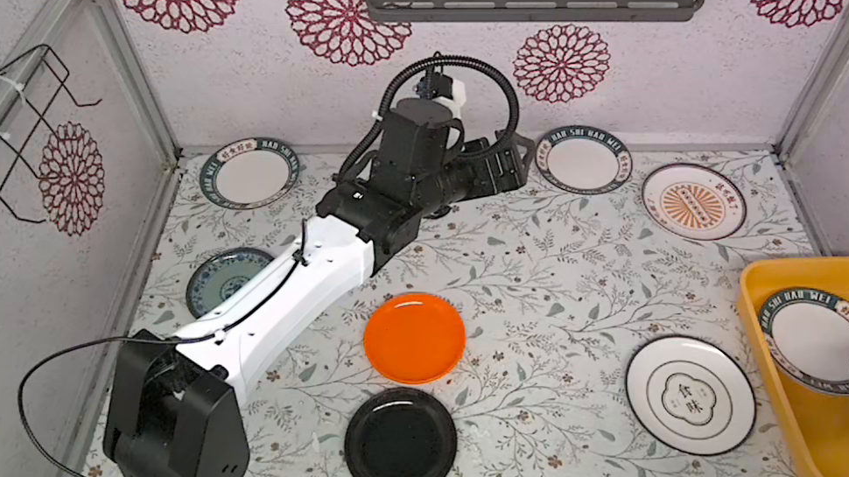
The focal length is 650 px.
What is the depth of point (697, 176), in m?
1.190
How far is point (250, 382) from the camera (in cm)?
49.0
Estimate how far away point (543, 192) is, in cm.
118.4
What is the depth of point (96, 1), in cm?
99.8
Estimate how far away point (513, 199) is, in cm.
117.1
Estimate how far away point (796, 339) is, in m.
0.969
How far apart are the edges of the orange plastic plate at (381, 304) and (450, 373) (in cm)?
14.8
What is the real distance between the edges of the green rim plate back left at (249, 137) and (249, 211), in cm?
16.4
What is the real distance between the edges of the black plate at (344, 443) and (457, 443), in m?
0.150
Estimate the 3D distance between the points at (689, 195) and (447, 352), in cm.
53.4
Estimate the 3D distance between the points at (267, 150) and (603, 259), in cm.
65.2
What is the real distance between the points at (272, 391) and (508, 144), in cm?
51.0
